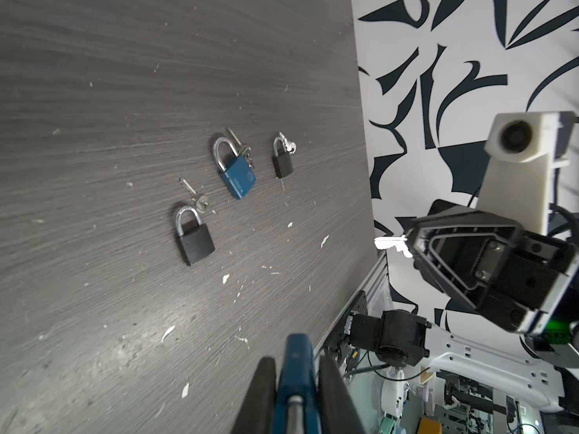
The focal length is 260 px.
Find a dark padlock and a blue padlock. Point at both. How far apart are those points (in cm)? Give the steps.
Dark padlock: at (195, 242), depth ≈ 25.2 cm
Blue padlock: at (239, 178), depth ≈ 29.7 cm
Offset in the image plane ≈ 7.2 cm
Depth offset = 29.7 - 25.2 = 4.5 cm
Straight-line distance = sqrt(offset in the image plane^2 + depth offset^2) = sqrt(7.2^2 + 4.5^2) = 8.5 cm
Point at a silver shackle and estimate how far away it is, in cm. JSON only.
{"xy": [187, 207], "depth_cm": 24.8}
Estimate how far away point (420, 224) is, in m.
0.17
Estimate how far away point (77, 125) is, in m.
0.19
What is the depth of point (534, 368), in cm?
41.0
